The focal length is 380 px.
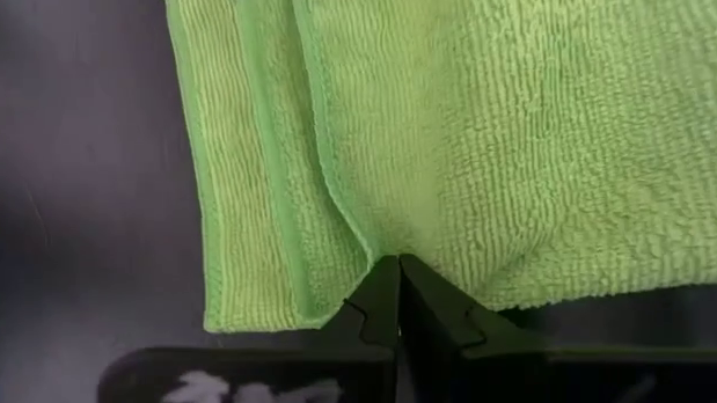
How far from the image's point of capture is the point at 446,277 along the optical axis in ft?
0.356

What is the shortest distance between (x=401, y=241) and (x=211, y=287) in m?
0.068

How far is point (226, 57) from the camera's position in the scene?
0.443 ft

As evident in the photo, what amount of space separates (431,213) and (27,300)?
17.8 centimetres

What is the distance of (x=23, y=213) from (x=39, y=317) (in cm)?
4.7

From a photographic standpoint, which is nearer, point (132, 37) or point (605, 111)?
point (605, 111)

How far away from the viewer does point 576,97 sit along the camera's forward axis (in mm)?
109

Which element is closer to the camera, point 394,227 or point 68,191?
point 394,227

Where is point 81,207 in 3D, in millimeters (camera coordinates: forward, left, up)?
(159, 118, -3)

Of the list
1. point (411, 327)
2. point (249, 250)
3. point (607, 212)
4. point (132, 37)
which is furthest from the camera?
point (132, 37)

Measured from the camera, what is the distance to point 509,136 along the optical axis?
10.8 cm

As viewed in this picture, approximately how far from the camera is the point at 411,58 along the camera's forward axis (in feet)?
0.398

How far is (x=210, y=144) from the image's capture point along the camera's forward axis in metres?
0.134

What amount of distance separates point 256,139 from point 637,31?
0.121m

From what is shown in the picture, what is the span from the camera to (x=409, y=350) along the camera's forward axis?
89 mm

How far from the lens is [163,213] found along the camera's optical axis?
147mm

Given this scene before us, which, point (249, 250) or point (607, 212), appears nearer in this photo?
point (607, 212)

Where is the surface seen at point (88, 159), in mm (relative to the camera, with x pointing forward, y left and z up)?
(160, 115, 18)

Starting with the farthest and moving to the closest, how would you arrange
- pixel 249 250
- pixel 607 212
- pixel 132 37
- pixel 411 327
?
pixel 132 37 > pixel 249 250 > pixel 607 212 > pixel 411 327

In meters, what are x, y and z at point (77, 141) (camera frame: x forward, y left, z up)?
(0.162, 0.122, 0.026)

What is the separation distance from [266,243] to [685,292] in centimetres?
12.4

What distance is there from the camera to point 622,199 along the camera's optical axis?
10.5 centimetres

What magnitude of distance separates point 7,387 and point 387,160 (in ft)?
0.623
